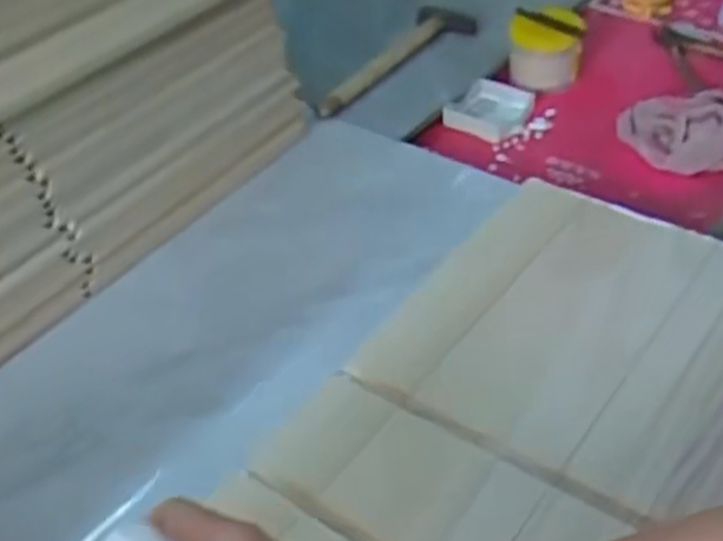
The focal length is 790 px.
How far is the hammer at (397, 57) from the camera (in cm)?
87.0
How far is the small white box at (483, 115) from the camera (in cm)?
83.6
